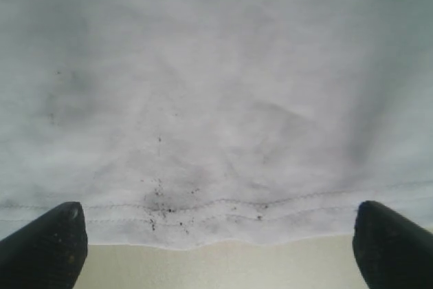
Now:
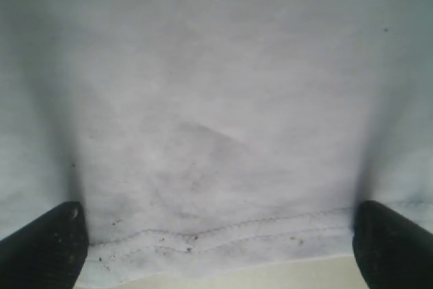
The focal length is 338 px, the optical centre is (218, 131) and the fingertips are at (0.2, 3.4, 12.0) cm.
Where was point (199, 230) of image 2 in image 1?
[269, 200]
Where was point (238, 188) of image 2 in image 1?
[304, 162]
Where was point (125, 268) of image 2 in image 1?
[202, 232]
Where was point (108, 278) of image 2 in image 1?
[187, 241]
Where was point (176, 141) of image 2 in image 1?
[249, 118]
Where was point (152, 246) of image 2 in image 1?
[224, 215]
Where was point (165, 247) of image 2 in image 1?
[237, 215]
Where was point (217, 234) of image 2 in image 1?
[285, 204]
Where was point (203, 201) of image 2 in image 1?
[273, 174]
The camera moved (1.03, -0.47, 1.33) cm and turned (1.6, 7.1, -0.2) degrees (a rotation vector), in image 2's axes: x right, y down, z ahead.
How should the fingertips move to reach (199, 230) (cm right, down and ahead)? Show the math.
Same point in image 1: (269, 200)
Lens distortion: small
Without the rotation = (269, 200) rotated by (-1.6, -7.1, 0.2) degrees = (227, 209)
Shift in x = 227 - 199 = 28 px
Pixels from centre = 227 - 218 = 9 px
Depth = (focal length · move right - pixels from centre · move ahead) / shift = (338 · 1.03 - 9 · 1.33) / 28 = (348.14 - 11.97) / 28 = 336.17 / 28 = 12.0 cm
Right of the camera = (x - centre x) · depth / focal length = (199 - 218) · 12.0 / 338 = -0.7 cm
Down from the camera = (y - centre y) · depth / focal length = (230 - 131) · 12.0 / 338 = 3.5 cm
From the fingertips = (right, down, depth) - fingertips = (-0.7, 3.5, 12.0) - (0.2, 3.4, 12.0) = (-0.9, 0.1, 0.0) cm
Between the fingers? yes
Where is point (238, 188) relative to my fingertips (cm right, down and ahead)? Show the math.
Same point in image 1: (304, 162)
Lens distortion: small
Without the rotation = (304, 162) rotated by (-1.6, -7.1, 0.2) degrees = (261, 171)
Shift in x = 261 - 238 = 23 px
Pixels from centre = 261 - 218 = 43 px
Depth = (focal length · move right - pixels from centre · move ahead) / shift = (338 · 1.03 - 43 · 1.33) / 23 = (348.14 - 57.19) / 23 = 290.95 / 23 = 12.7 cm
Right of the camera = (x - centre x) · depth / focal length = (238 - 218) · 12.7 / 338 = 0.8 cm
Down from the camera = (y - centre y) · depth / focal length = (188 - 131) · 12.7 / 338 = 2.1 cm
From the fingertips = (right, down, depth) - fingertips = (0.8, 2.1, 12.7) - (0.2, 3.4, 12.0) = (0.6, -1.3, 0.7) cm
Between the fingers? maybe
